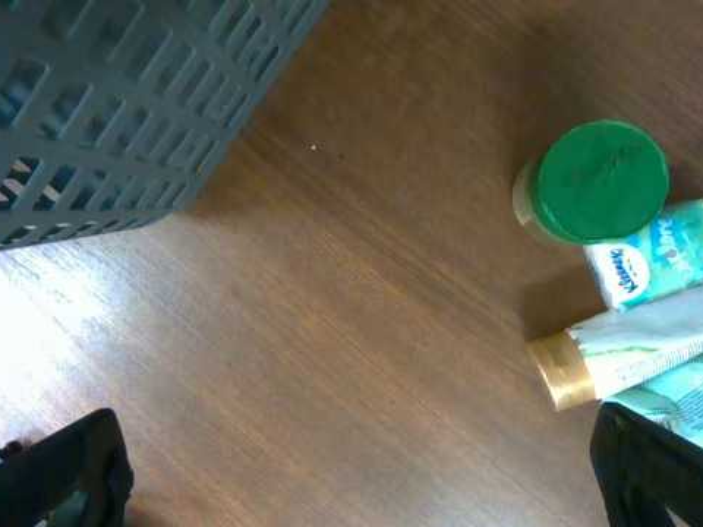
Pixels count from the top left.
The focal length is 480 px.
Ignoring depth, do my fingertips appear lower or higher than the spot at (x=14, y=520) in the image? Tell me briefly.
The fingertips are higher in the image.
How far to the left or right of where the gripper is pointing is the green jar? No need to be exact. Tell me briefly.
Maybe 12 centimetres to the right.
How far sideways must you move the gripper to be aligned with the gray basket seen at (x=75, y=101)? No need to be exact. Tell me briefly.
From here, 11 centimetres to the left.
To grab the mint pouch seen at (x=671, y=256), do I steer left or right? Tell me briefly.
Right!
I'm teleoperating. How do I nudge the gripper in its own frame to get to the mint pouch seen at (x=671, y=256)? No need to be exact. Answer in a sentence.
It's 19 centimetres to the right, 5 centimetres down and 20 centimetres forward.
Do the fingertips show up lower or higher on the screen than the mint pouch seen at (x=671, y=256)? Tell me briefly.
In the picture, the fingertips appear lower than the mint pouch seen at (x=671, y=256).
